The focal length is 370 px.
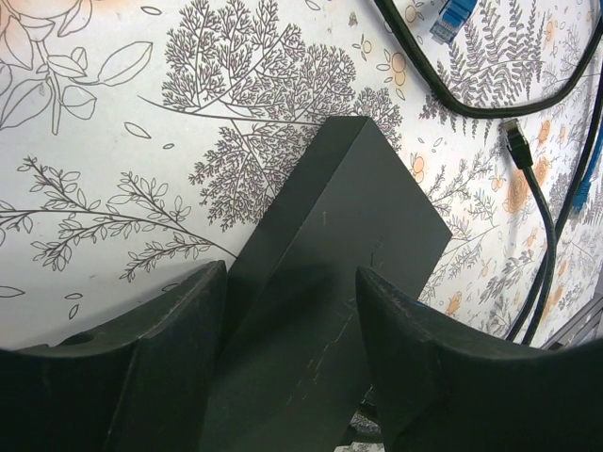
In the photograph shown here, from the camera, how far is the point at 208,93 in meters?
0.132

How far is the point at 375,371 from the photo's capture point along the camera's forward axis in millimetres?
115

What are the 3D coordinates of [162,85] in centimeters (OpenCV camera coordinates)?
(-4.4, -4.8, 12.2)

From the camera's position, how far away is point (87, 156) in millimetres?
113

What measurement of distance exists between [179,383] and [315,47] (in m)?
0.136

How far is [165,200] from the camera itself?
13.2 centimetres

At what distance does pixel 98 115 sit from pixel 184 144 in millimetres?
28

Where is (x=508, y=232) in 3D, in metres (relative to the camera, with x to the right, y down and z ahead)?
(0.189, 0.002, 0.323)

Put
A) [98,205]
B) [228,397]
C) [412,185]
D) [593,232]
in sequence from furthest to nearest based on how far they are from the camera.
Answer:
[593,232]
[412,185]
[228,397]
[98,205]

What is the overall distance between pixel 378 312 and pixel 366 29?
0.428ft

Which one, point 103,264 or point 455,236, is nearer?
point 103,264

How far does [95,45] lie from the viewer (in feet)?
0.353

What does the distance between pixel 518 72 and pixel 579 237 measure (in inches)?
12.30

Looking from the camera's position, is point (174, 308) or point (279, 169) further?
point (279, 169)

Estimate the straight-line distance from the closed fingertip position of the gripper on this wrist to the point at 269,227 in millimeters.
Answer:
21

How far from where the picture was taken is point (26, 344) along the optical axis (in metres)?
0.116

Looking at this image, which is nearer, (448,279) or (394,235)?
(394,235)

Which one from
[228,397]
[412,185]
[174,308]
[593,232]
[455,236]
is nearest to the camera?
[174,308]

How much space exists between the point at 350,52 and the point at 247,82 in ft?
0.185

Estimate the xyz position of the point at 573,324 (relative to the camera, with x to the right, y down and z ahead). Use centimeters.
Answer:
(42.9, 14.6, 56.1)

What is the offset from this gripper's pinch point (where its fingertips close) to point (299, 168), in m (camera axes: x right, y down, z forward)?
(0.004, -0.045, 0.011)

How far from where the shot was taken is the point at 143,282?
13.4 cm

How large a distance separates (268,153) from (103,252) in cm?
7.3

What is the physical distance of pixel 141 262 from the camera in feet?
0.433

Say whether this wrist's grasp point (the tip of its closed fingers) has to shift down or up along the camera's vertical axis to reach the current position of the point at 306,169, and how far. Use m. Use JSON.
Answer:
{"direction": "up", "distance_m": 0.044}

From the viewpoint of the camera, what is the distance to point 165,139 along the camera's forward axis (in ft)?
0.415

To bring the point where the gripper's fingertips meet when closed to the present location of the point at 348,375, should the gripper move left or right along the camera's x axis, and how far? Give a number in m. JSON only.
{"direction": "right", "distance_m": 0.027}
